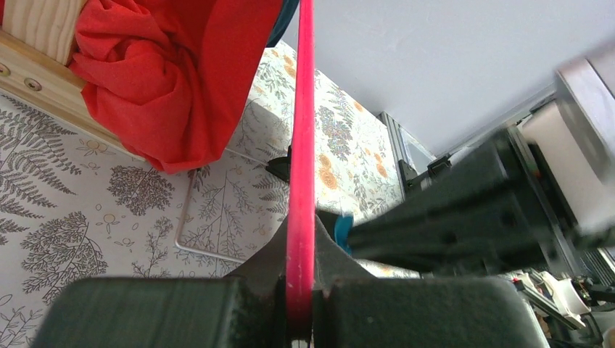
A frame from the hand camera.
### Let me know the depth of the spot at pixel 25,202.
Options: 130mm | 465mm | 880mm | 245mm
245mm

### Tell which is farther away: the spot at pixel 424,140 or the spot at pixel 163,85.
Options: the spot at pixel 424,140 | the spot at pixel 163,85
the spot at pixel 424,140

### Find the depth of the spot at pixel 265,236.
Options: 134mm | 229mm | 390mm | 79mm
390mm

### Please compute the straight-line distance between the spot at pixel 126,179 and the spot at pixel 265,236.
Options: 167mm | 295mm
167mm

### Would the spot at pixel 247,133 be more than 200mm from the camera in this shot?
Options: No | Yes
Yes

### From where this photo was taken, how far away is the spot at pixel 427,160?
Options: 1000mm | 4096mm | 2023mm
1000mm

